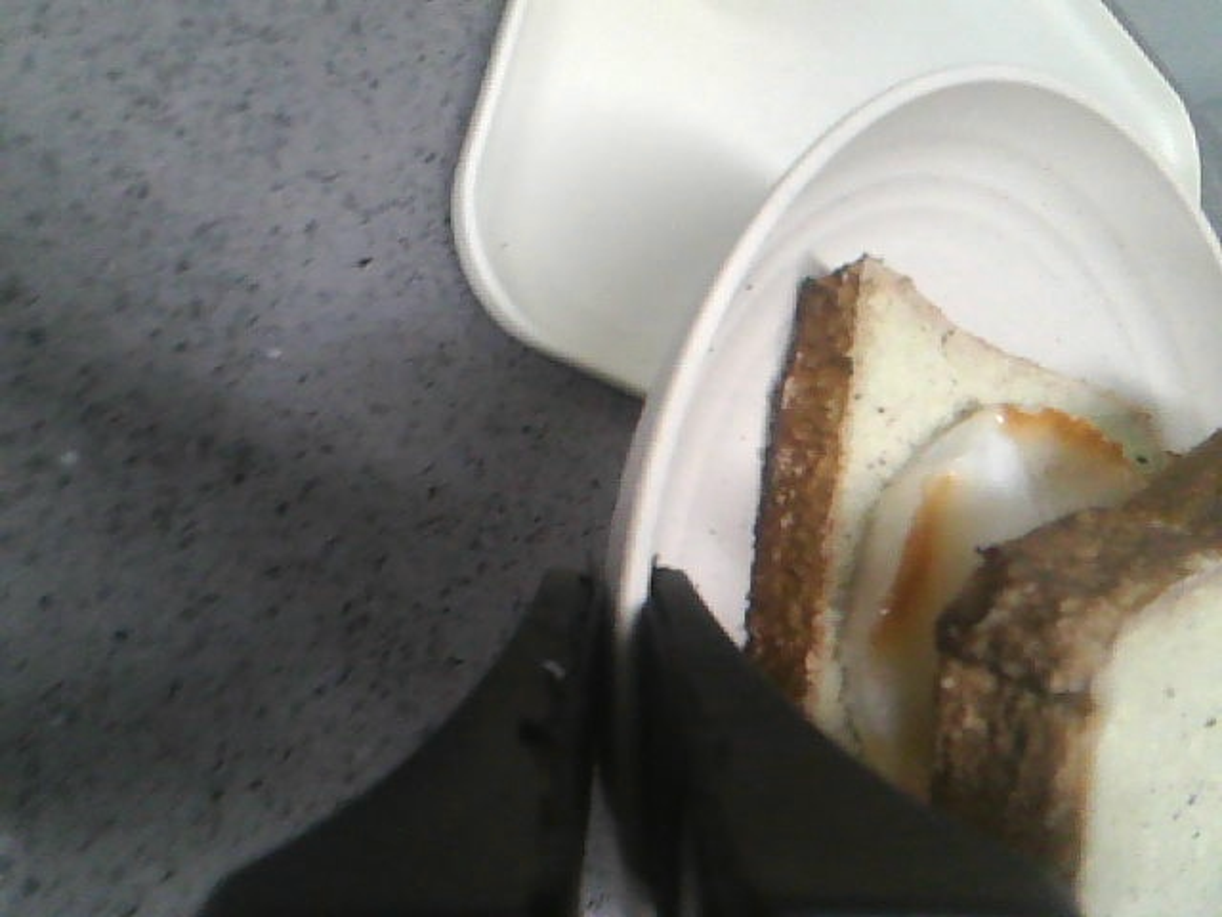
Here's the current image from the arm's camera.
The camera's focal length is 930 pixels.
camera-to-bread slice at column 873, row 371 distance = 15.9 cm
